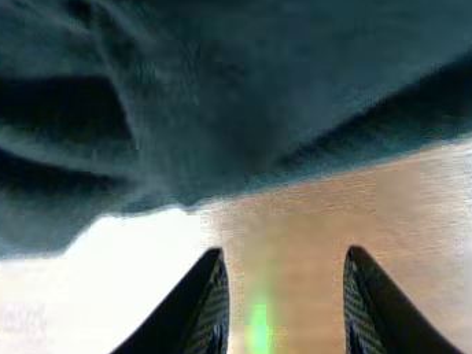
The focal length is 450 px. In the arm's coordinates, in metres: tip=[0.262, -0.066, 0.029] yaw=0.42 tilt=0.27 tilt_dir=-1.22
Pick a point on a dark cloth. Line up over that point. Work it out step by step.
Dark cloth: pixel (155, 36)
Where the gripper would land: (288, 156)
Error right in the image ≈ -0.029 m
Error up in the image ≈ 0.035 m
Image right, in the arm's axes = (cos(yaw), sin(yaw)) = (cos(0.42), sin(0.42)) = (0.913, 0.408)
Image up, in the arm's axes = (-sin(yaw), cos(yaw)) = (-0.408, 0.913)
Move = error right × image right + error up × image up = -0.029 × (0.913, 0.408) + 0.035 × (-0.408, 0.913) = (-0.041, 0.020) m
New position = tip + move = (0.262, -0.066) + (-0.041, 0.020) = (0.221, -0.046) m
Length of the move = √((-0.041)² + 0.020²) = 0.046 m
Lined up before the move (within 0.02 m)? 0.046 ≥ 0.02, so no
